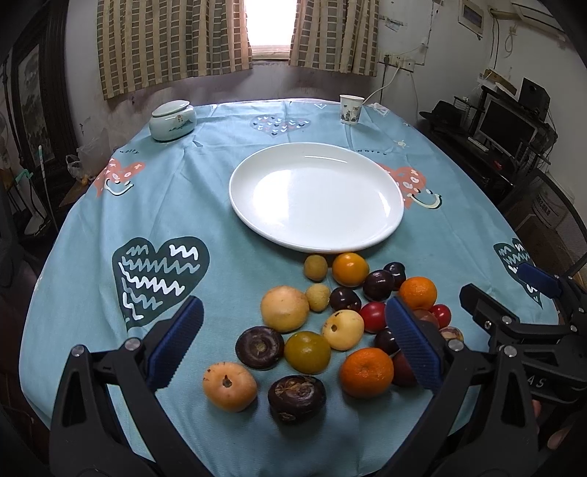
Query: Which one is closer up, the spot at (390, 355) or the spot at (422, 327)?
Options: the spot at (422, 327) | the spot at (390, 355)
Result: the spot at (422, 327)
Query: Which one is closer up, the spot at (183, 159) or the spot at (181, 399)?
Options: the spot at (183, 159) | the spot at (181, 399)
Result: the spot at (181, 399)
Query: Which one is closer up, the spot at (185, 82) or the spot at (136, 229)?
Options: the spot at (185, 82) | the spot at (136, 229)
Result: the spot at (136, 229)
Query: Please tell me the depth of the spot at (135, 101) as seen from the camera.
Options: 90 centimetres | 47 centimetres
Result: 90 centimetres
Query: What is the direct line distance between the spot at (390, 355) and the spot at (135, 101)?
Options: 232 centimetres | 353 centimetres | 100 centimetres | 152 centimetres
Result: 152 centimetres
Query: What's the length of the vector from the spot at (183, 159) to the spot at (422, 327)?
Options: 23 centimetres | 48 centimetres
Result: 48 centimetres
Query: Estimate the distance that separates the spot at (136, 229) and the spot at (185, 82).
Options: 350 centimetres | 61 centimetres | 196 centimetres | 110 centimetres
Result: 110 centimetres
